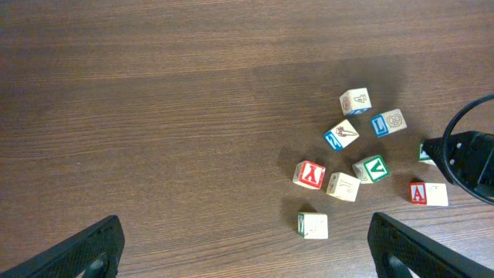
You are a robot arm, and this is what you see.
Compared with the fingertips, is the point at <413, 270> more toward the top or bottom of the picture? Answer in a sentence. The point at <413, 270> is closer to the bottom edge than the fingertips.
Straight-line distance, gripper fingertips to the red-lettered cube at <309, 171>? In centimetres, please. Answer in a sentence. The distance separating the red-lettered cube at <309, 171> from the fingertips is 25.0 centimetres.
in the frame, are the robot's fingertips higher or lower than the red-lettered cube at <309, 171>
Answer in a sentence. In the frame, the robot's fingertips appear lower than the red-lettered cube at <309, 171>.
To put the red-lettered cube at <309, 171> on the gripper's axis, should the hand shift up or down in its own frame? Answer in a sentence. To aim directly at the red-lettered cube at <309, 171>, the end effector must shift, in its own frame, down.
